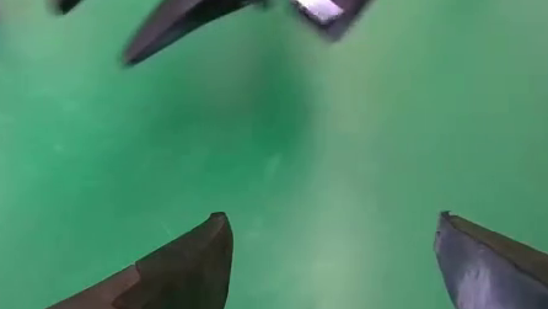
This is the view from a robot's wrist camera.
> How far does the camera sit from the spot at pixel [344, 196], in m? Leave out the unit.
0.257
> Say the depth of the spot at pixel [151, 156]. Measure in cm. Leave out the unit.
26.6
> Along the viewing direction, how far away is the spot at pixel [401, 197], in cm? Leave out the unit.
25.8
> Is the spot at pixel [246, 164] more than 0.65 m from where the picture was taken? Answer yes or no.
no
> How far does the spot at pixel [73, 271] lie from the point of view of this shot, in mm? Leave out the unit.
234
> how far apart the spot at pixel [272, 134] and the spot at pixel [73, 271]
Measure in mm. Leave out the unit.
145
